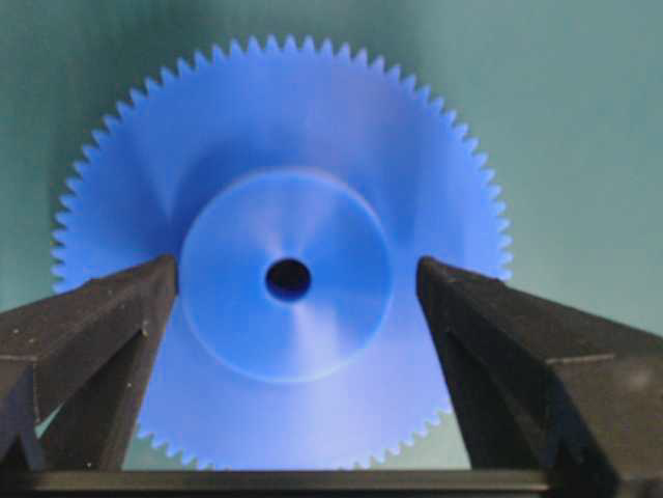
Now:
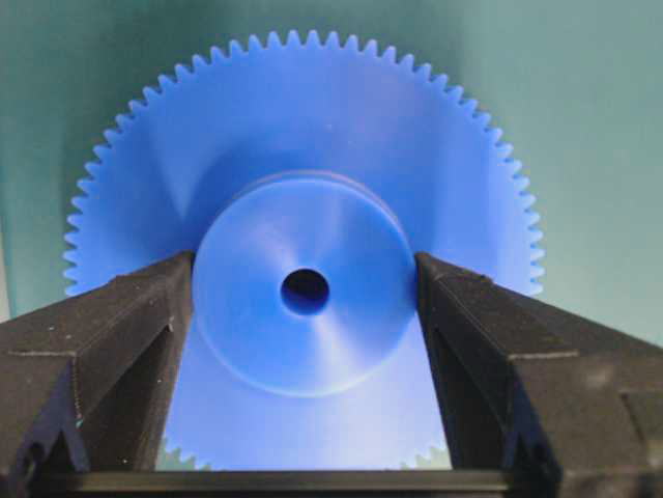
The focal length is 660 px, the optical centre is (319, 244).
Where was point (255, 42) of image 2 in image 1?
[236, 45]
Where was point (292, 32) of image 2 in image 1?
[270, 37]
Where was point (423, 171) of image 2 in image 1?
[394, 162]
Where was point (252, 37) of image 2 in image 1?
[233, 41]
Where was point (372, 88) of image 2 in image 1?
[345, 85]
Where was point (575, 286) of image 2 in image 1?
[544, 277]
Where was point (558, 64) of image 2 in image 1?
[517, 67]
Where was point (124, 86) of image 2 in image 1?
[110, 90]
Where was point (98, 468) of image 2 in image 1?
on the gripper
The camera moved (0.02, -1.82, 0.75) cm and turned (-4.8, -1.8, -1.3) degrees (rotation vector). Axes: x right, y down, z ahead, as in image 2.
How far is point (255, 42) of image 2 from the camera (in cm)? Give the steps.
Match in image 1: (236, 45)
Lens distortion: small
Without the rotation = (236, 45) rotated by (4.8, 1.8, 1.3) degrees = (260, -18)
Disparity in y = -18 - 42 = -60 px
Pixels from centre = -18 - 244 = -262 px
Depth = (focal length * move down - pixels from centre * move ahead) / disparity = (660 * (-1.82) - (-262) * 0.75) / (-60) = (-1201.2 - (-196.5)) / (-60) = -1004.7 / (-60) = 16.7 cm
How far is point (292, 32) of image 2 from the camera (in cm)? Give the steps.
Match in image 1: (270, 37)
Lens distortion: small
Without the rotation = (270, 37) rotated by (4.8, 1.8, 1.3) degrees = (295, -26)
Disparity in y = -26 - 32 = -58 px
Pixels from centre = -26 - 244 = -270 px
Depth = (focal length * move down - pixels from centre * move ahead) / disparity = (660 * (-1.82) - (-270) * 0.75) / (-58) = (-1201.2 - (-202.5)) / (-58) = -998.7 / (-58) = 17.2 cm
